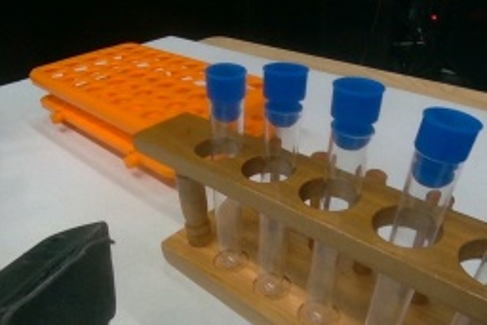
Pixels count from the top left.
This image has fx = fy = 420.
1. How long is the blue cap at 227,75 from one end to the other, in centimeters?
~2.2 cm.
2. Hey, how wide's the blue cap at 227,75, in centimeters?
~1.4 cm.
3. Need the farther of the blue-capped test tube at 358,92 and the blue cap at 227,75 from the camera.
The blue cap.
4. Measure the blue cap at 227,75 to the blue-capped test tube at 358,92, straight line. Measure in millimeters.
~56 mm.
